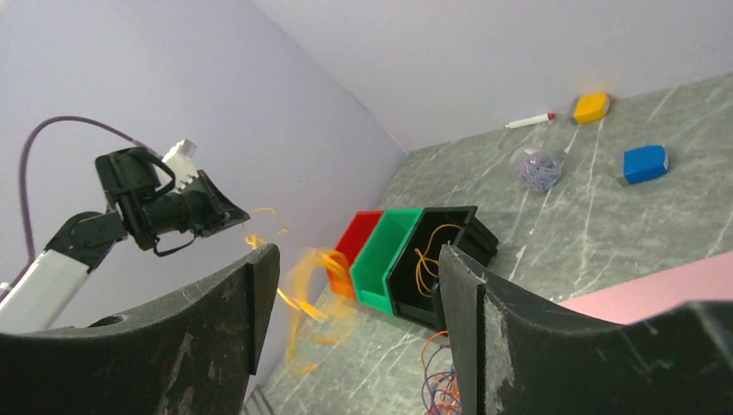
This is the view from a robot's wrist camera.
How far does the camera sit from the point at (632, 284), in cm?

about 38.9 cm

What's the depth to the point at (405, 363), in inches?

about 22.1 in

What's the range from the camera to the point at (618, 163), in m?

about 0.501 m

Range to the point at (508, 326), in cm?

about 7.2 cm

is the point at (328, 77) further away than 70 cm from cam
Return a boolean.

true

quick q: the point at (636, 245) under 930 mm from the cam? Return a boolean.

true

